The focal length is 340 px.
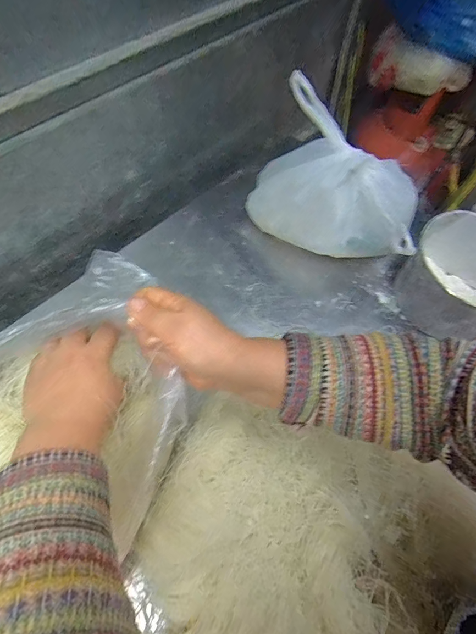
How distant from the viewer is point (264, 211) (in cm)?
58.5

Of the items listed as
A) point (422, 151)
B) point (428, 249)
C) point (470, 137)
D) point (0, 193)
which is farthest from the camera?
point (422, 151)

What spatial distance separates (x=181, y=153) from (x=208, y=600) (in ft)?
2.25

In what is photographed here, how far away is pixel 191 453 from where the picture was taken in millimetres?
370

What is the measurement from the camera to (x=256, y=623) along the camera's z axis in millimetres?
305

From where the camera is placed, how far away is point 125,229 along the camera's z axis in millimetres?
640

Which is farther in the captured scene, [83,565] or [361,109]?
[361,109]

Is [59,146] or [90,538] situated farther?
[59,146]

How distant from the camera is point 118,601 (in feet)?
0.65

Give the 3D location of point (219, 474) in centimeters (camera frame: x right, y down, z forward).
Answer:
(-2.0, 16.4, 34.8)

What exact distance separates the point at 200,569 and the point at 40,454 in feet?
0.65

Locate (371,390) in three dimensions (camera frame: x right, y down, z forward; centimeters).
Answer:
(11.0, 6.0, 27.6)

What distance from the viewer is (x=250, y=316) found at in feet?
1.78

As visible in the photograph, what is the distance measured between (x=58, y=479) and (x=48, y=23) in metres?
0.49

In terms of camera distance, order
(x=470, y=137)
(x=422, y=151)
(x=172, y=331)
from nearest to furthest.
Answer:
(x=172, y=331)
(x=470, y=137)
(x=422, y=151)

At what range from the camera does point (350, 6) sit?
27.13 inches

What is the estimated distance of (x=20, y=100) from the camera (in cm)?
40.7

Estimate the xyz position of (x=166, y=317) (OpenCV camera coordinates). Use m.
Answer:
(-0.060, 0.000, 0.282)

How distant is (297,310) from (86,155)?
1.327ft

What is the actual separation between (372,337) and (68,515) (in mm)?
268

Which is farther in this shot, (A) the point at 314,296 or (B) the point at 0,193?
(A) the point at 314,296

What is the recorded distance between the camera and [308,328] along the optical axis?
1.764ft

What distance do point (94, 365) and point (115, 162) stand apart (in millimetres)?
386
